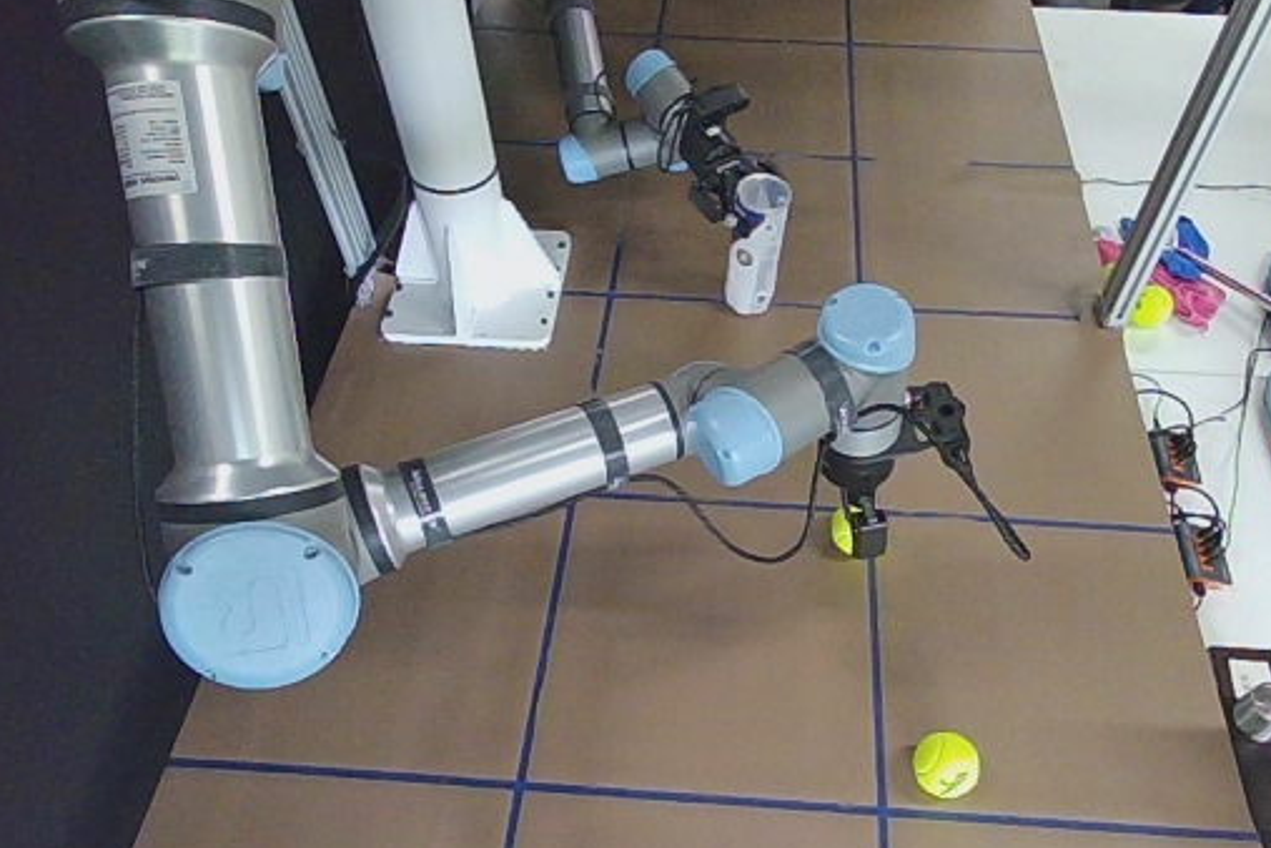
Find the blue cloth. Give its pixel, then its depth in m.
(1192, 242), 1.701 m
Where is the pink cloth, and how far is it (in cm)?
(1199, 302), 160.2 cm
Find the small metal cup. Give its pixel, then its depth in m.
(1262, 711), 1.080 m
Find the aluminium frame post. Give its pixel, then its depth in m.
(1156, 222), 1.282 m
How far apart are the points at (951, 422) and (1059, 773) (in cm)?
44.7
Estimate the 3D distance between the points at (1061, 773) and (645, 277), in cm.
96.2
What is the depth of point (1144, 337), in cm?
157.0
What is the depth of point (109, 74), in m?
0.55
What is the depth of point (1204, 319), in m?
1.58
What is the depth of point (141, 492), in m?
0.61
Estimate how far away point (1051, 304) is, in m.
1.47
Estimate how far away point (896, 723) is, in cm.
106.3
